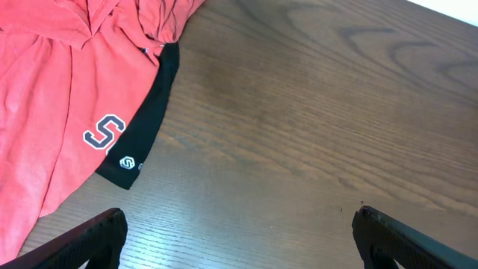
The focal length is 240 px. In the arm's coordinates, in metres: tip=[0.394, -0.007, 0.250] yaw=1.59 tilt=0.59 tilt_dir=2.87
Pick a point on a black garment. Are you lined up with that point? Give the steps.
Black garment: at (122, 164)
Spot straight below the gripper: (205, 176)
Error right in the image ≈ -0.113 m
Error up in the image ≈ 0.016 m
Image right, in the arm's axes = (cos(yaw), sin(yaw)) = (cos(1.59), sin(1.59)) = (-0.019, 1.000)
Image up, in the arm's axes = (-sin(yaw), cos(yaw)) = (-1.000, -0.019)
Move = error right × image right + error up × image up = -0.113 × (-0.019, 1.000) + 0.016 × (-1.000, -0.019) = (-0.014, -0.113) m
Target = tip + move = (0.394, -0.007) + (-0.014, -0.113) = (0.380, -0.120) m
Length of the move = √((-0.014)² + (-0.113)²) = 0.114 m
Lined up (within 0.02 m)? 0.114 ≥ 0.02, so no
